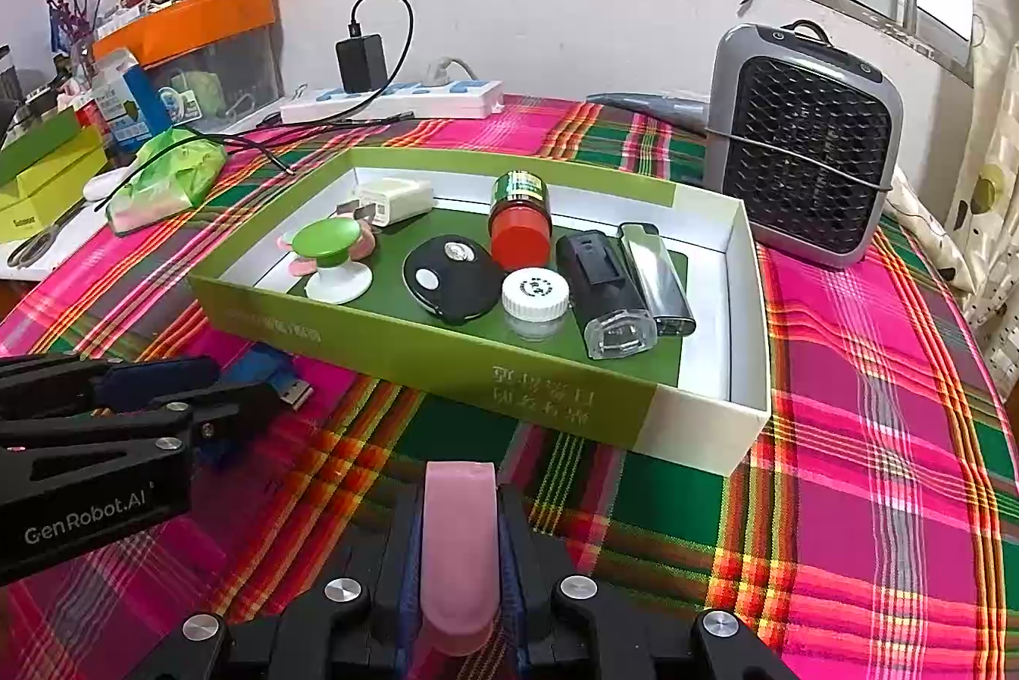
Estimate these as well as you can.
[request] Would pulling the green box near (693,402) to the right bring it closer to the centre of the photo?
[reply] No
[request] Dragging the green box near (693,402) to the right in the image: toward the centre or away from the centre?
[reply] Away from the centre
